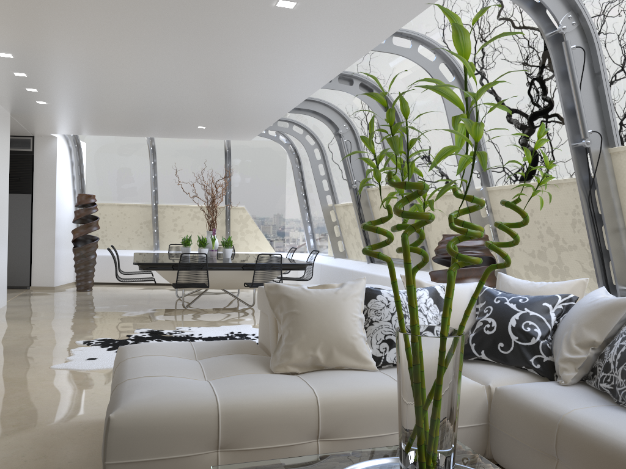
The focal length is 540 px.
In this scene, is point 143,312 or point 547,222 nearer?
point 547,222

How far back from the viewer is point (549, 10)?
4053 mm

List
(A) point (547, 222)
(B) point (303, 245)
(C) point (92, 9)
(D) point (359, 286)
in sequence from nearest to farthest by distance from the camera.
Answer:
(D) point (359, 286)
(C) point (92, 9)
(A) point (547, 222)
(B) point (303, 245)

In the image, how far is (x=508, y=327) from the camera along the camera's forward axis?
10.0ft

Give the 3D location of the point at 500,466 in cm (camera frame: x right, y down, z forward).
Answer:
(99, 123, 287)

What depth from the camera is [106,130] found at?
31.0ft

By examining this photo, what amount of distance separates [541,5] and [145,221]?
936 centimetres

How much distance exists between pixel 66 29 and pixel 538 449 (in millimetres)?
4678

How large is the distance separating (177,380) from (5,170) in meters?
6.85

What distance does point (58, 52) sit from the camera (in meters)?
5.24

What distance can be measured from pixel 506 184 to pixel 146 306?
5.64m

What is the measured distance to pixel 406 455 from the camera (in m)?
1.57

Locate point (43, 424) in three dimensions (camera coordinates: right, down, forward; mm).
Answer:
(-1661, 1168, 3337)

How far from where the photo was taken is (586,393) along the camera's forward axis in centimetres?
256

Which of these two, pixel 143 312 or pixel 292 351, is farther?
pixel 143 312

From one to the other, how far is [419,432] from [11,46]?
5.28m

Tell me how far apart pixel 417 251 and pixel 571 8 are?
11.2ft

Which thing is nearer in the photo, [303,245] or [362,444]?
[362,444]

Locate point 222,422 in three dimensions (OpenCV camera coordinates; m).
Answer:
(-0.39, 0.82, 2.35)

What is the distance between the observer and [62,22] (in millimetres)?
4478

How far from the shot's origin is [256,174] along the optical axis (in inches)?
456

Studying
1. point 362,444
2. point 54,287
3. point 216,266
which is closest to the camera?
point 362,444

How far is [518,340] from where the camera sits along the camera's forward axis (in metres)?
3.00
